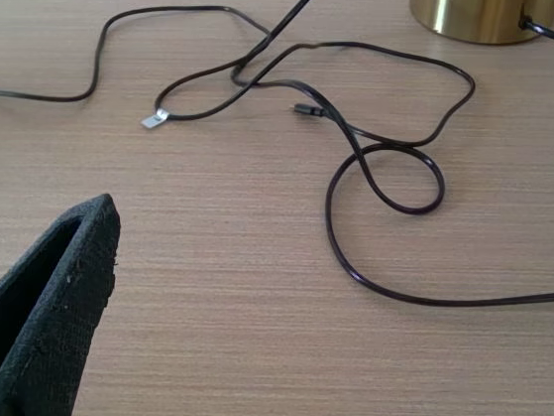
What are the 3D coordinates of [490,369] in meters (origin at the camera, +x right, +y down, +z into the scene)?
(0.102, 0.077, 0.295)

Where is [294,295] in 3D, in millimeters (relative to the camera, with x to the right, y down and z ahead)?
(10, 45, 330)

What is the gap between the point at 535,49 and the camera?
48.6 centimetres

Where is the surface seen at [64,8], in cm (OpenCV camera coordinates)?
(-17.6, -16.7, 55.0)

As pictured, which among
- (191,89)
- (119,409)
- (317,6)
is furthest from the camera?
(317,6)

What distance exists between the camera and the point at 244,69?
0.48 metres

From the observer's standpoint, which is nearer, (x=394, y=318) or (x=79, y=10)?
(x=394, y=318)

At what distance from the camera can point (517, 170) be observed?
393mm

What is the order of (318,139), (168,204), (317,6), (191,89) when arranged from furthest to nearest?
(317,6) → (191,89) → (318,139) → (168,204)

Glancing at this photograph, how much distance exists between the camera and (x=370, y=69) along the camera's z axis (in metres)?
0.47

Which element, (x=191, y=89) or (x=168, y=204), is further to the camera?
(x=191, y=89)

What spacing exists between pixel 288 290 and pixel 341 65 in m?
0.21

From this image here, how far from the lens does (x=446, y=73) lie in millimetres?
467

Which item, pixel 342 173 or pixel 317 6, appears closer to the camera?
pixel 342 173

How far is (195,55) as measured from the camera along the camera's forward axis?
0.49m

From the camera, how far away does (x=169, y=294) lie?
1.097ft

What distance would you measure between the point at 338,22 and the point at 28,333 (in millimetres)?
477

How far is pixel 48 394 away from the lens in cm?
8.5

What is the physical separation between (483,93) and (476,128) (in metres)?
0.04

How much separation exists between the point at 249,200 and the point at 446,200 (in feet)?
0.39

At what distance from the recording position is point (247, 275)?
341 millimetres

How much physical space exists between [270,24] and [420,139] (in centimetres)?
17.9

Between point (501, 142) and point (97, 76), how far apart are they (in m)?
0.29
